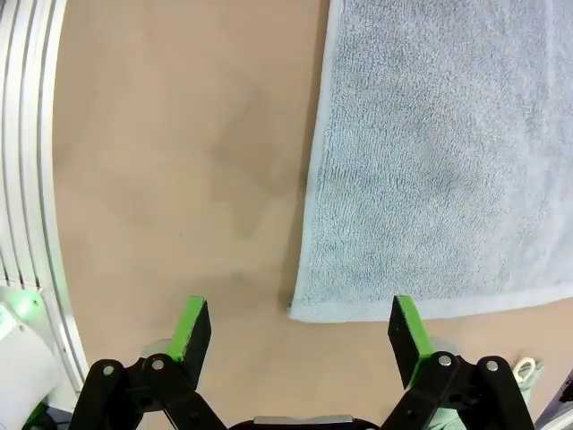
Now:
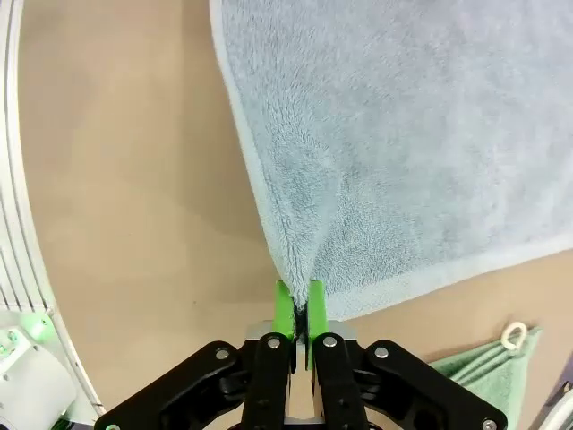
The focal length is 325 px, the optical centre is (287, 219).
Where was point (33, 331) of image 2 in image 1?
[20, 309]
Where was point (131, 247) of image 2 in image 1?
[179, 250]
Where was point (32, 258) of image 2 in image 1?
[30, 231]
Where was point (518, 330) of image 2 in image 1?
[528, 364]
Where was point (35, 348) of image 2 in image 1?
[20, 327]
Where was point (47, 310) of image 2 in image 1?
[39, 289]
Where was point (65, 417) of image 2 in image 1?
[45, 401]
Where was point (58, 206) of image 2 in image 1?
[91, 188]
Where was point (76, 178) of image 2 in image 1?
[122, 158]
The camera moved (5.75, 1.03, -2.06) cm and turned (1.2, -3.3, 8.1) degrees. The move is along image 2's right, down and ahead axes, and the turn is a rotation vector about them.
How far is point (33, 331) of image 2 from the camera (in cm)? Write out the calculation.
Match in image 1: (20, 309)
Lens distortion: too large to triangulate
Estimated depth: about 35.1 cm
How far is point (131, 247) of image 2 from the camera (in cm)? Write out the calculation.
Match in image 1: (179, 250)
Lens distortion: too large to triangulate
Estimated depth: about 20.2 cm
